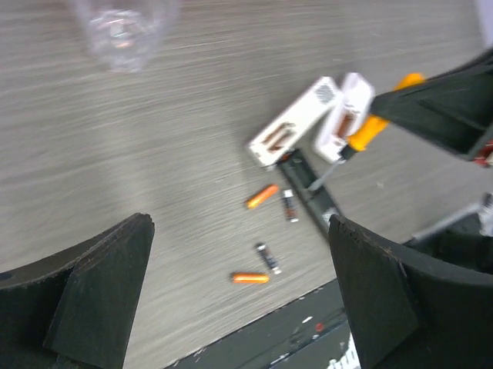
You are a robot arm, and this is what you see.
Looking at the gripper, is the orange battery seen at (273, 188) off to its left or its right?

right

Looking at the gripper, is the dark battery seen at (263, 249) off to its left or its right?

right

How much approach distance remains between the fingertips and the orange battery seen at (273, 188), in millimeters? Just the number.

150

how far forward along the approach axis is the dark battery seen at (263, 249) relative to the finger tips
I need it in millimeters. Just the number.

91

